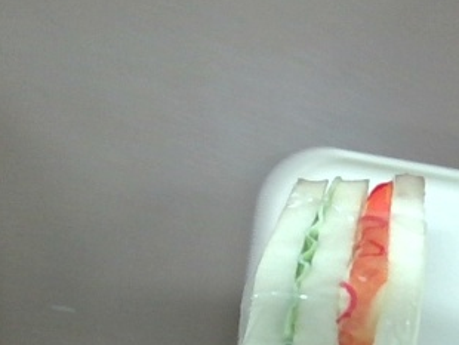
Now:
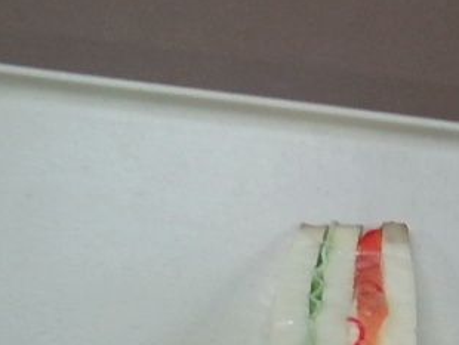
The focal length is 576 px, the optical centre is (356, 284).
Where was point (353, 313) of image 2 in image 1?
moved
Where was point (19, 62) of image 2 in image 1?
[349, 144]
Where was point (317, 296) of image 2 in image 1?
moved
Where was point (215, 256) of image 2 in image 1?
out of view
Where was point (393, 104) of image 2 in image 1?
out of view
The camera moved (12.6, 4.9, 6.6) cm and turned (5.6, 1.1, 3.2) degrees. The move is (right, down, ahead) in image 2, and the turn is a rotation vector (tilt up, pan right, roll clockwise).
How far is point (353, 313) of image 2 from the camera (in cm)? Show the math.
Match in image 1: it moved, so can't triangulate
Depth ≈ 19.3 cm
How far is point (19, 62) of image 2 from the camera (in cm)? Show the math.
Match in image 1: (349, 144)
Lens distortion: small
Without the rotation = (349, 144) rotated by (-5.6, -1.1, -3.2) degrees = (332, 203)
Shift in x = 332 - 19 = 313 px
Pixels from centre = 332 - 356 = -24 px
Depth = (focal length · move right - pixels from centre · move ahead) / shift = (576 · 12.6 - (-24) · 6.6) / 313 = (7257.6 - (-158.4)) / 313 = 7416 / 313 = 23.7 cm
